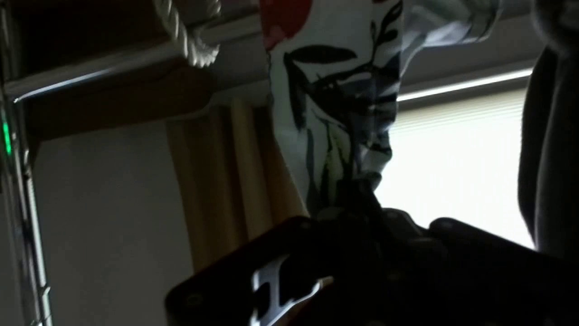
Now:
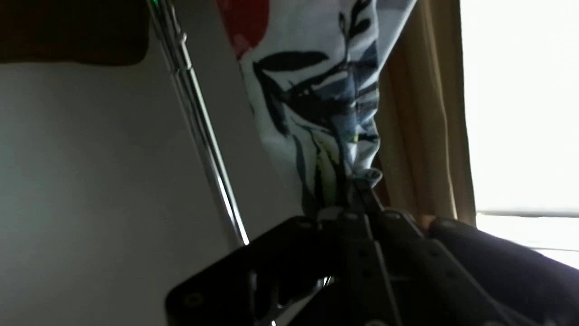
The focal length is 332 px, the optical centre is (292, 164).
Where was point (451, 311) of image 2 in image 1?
on the gripper
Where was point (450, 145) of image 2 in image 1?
hidden
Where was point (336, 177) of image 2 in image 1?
moved
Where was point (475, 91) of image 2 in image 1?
hidden
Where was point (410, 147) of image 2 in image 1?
hidden
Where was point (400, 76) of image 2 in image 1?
hidden
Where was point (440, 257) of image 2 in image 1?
on the gripper
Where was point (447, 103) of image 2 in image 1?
hidden
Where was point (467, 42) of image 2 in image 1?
hidden
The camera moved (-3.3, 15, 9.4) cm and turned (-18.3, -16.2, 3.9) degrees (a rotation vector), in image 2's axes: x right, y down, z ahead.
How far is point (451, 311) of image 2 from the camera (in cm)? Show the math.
Same point in image 1: it moves with the camera, so can't triangulate
Estimated depth ≈ 7.7 cm
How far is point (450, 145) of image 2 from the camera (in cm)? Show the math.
Same point in image 1: hidden, so can't triangulate
Estimated depth ≈ 99.0 cm
